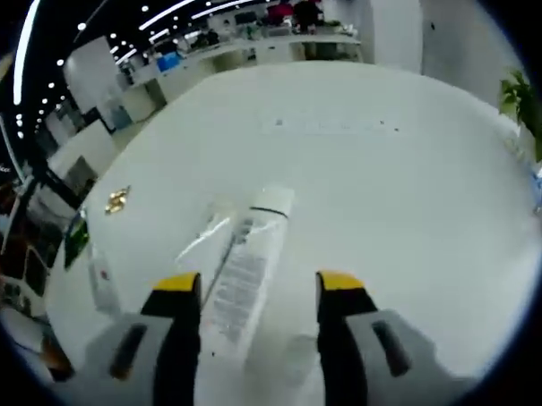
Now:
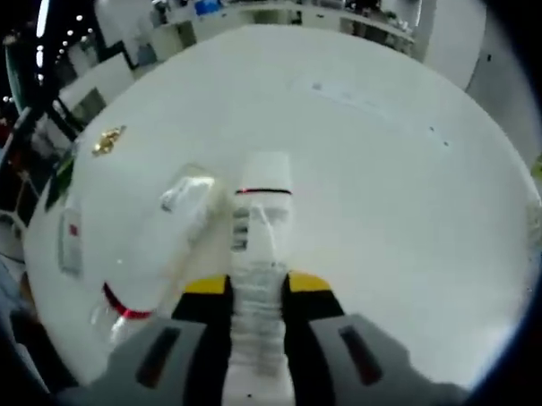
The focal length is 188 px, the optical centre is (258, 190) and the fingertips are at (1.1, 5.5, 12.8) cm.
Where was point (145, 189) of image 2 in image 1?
[166, 232]
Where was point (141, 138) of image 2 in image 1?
[147, 193]
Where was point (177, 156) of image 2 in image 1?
[187, 202]
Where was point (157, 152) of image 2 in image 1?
[168, 202]
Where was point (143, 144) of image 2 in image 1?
[153, 198]
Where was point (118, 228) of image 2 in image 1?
[149, 267]
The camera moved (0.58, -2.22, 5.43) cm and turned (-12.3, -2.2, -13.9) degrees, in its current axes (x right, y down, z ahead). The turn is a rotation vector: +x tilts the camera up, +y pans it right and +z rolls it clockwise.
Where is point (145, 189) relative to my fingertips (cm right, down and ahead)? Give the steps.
Same point in image 1: (166, 232)
Lens distortion: too large to triangulate
Depth by eye ≈ 18.0 cm
Right of the camera ≈ -12.4 cm
Down from the camera ≈ -0.2 cm
From the fingertips = (right, down, depth) − fingertips = (-12.4, -0.2, 18.0) − (1.1, 5.5, 12.8) = (-13.5, -5.7, 5.2) cm
Between the fingers? no
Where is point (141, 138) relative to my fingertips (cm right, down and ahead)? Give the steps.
Same point in image 1: (147, 193)
Lens distortion: too large to triangulate
Depth by eye ≈ 22.9 cm
Right of the camera ≈ -17.2 cm
Down from the camera ≈ -7.7 cm
From the fingertips = (right, down, depth) − fingertips = (-17.2, -7.7, 22.9) − (1.1, 5.5, 12.8) = (-18.3, -13.2, 10.1) cm
Between the fingers? no
